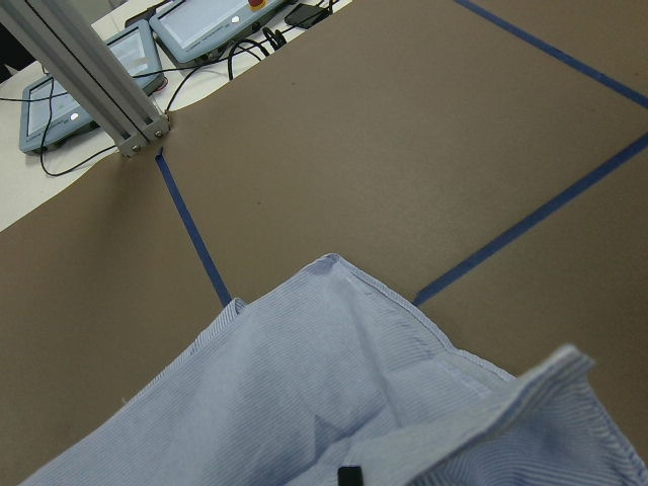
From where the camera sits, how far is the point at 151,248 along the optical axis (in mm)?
491

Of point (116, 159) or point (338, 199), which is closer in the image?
point (338, 199)

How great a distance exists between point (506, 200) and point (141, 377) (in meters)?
0.346

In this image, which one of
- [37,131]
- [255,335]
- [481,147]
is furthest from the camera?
[37,131]

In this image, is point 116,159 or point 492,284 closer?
point 492,284

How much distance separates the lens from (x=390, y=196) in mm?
427

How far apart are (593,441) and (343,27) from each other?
522 mm

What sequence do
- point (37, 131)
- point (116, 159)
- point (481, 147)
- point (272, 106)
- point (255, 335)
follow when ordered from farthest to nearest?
point (37, 131) > point (116, 159) > point (272, 106) > point (481, 147) > point (255, 335)

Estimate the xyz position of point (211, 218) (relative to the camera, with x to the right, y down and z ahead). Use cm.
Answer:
(-11.9, -2.4, 48.8)

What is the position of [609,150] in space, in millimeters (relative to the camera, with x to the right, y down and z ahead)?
(233, -75, 383)

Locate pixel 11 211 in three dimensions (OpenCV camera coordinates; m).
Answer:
(-0.538, -0.052, 0.801)

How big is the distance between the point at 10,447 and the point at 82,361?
9.1cm

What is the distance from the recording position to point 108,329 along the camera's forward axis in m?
0.451

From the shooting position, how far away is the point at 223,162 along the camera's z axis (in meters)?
0.528

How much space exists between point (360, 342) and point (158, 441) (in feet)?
0.584

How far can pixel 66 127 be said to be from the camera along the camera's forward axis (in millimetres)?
828

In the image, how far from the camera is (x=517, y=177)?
1.295ft

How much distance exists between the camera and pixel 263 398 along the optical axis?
1.169 feet

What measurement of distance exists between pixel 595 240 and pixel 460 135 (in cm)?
15.6

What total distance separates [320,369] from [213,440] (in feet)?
0.317

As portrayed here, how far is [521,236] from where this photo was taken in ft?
1.199

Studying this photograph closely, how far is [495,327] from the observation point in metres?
0.334
